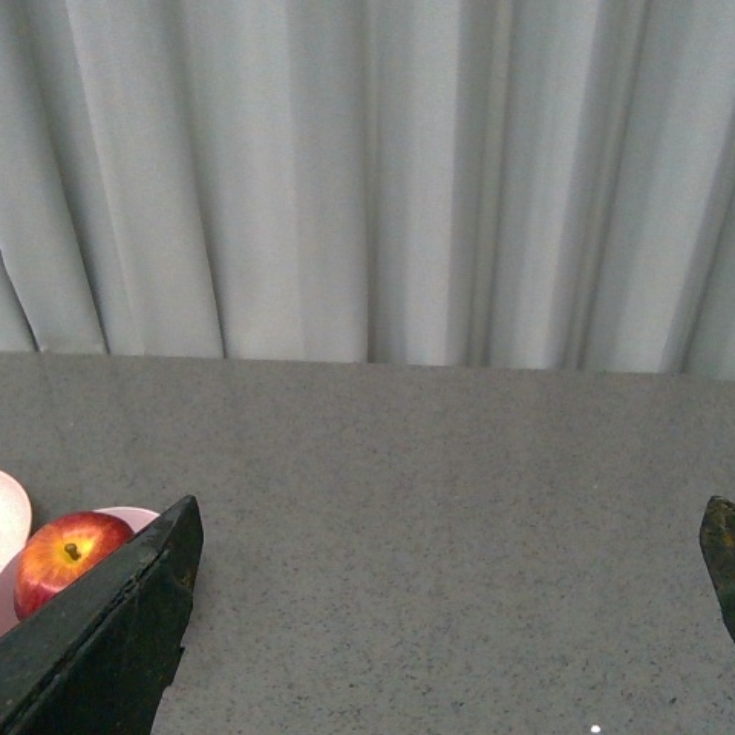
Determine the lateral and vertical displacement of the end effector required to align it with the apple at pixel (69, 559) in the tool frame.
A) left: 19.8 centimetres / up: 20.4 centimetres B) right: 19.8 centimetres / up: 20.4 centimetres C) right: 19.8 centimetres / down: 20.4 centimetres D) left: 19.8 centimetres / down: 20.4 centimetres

D) left: 19.8 centimetres / down: 20.4 centimetres

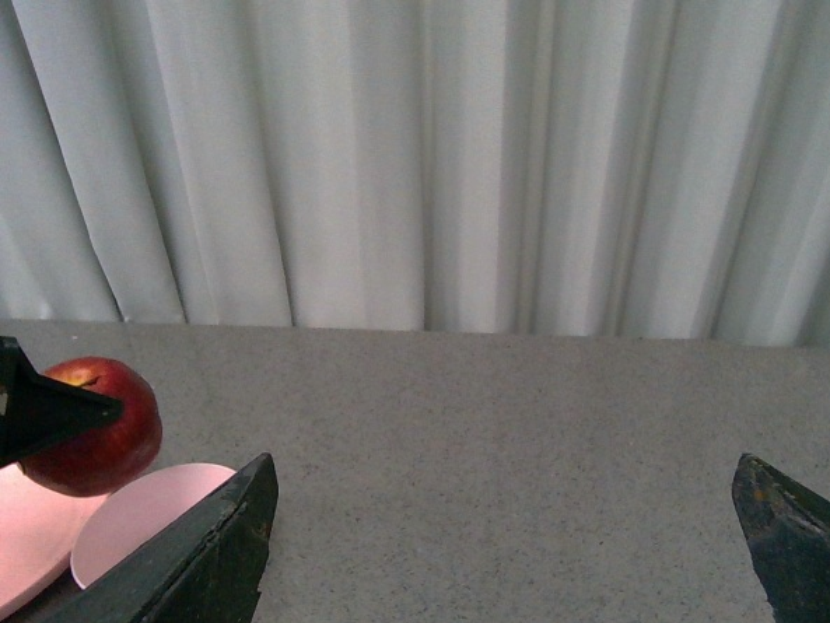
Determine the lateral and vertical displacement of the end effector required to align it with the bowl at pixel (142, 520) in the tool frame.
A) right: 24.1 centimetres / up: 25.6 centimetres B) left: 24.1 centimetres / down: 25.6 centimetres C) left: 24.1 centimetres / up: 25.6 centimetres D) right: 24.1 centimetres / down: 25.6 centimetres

B) left: 24.1 centimetres / down: 25.6 centimetres

